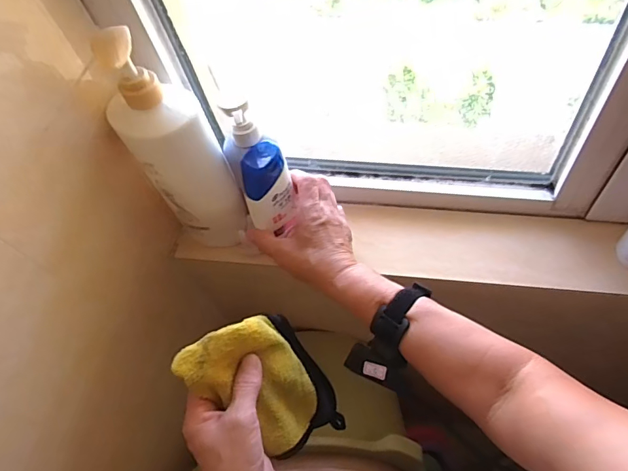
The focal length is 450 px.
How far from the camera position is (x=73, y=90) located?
442 mm

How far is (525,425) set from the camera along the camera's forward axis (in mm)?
322

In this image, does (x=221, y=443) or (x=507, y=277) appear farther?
(x=507, y=277)

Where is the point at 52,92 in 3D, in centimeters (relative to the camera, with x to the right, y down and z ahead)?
(-21.8, -12.1, 42.1)

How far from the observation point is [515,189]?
0.550 m

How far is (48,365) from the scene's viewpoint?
0.444 m

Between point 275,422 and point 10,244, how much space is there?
264mm

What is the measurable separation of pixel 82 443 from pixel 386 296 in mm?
355

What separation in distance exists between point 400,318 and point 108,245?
12.25 inches

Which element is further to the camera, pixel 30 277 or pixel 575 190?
pixel 575 190

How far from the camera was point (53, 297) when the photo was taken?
0.439 m

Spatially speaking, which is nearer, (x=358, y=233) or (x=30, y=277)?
(x=30, y=277)

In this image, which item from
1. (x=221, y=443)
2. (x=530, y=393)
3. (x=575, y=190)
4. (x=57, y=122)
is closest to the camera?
(x=530, y=393)

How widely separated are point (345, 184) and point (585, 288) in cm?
33.1

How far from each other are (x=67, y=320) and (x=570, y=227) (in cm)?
57.5

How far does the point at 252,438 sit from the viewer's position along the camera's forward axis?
1.239 feet

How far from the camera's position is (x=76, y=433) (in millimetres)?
495

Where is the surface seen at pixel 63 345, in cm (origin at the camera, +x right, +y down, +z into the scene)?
(-23.3, 10.5, 46.1)

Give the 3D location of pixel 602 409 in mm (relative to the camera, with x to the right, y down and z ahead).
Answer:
(209, 125, 298)

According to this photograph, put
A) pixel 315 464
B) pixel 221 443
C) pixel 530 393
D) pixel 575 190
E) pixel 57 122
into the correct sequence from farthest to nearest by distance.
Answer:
pixel 315 464, pixel 575 190, pixel 57 122, pixel 221 443, pixel 530 393

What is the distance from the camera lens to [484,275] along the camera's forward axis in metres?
0.535

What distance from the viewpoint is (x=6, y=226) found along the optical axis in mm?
389

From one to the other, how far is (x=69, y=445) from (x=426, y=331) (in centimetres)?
37.8
